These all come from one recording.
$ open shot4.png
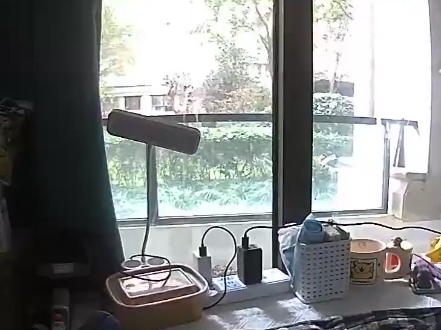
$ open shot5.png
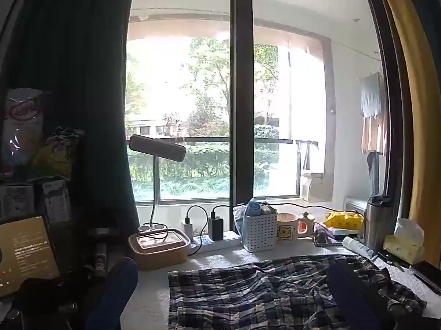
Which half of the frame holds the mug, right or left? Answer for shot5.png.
right
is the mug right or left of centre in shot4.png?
right
